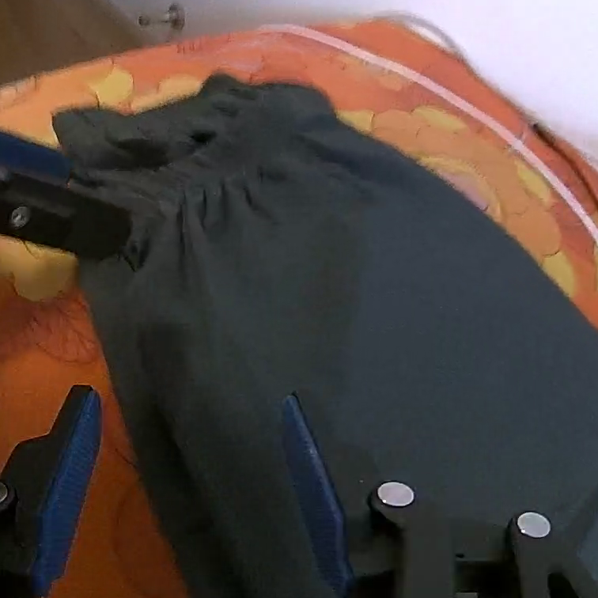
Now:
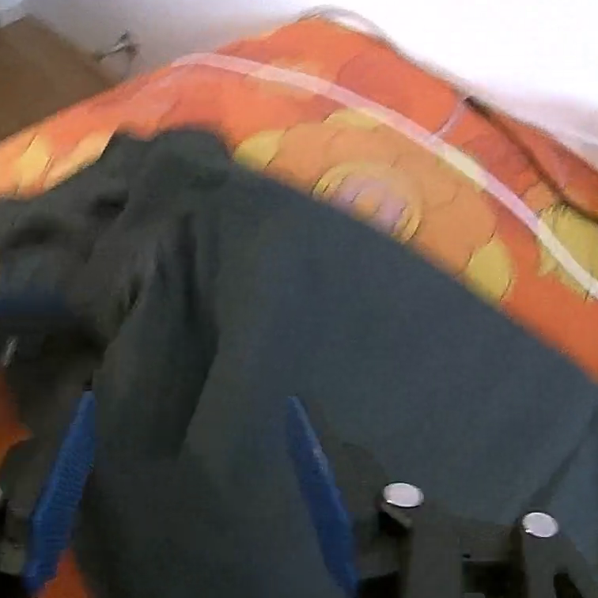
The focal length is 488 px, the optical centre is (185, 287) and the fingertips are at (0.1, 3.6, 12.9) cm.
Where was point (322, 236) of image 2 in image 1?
[431, 204]
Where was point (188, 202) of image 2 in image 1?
[295, 152]
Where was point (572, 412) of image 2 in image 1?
out of view
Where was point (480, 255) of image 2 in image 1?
[551, 261]
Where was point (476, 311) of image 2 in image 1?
[562, 304]
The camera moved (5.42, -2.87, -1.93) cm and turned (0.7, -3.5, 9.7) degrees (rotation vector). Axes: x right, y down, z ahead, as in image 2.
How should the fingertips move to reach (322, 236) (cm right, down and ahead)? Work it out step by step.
Match in image 1: (431, 204)
Lens distortion: too large to triangulate
Estimated depth ≈ 20.4 cm
Right of the camera ≈ 5.9 cm
Down from the camera ≈ -2.2 cm
Offset = (right, down, depth) - fingertips = (5.9, -2.2, 20.4) - (0.1, 3.6, 12.9) = (5.8, -5.8, 7.5) cm
Is that point where the fingertips would close? no
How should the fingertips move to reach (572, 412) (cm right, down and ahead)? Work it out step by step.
Match in image 1: out of view, so can't triangulate
Estimated depth ≈ 14.9 cm
Right of the camera ≈ 15.9 cm
Down from the camera ≈ 5.2 cm
Offset = (right, down, depth) - fingertips = (15.9, 5.2, 14.9) - (0.1, 3.6, 12.9) = (15.8, 1.6, 2.0) cm
Is that point where the fingertips would close? no
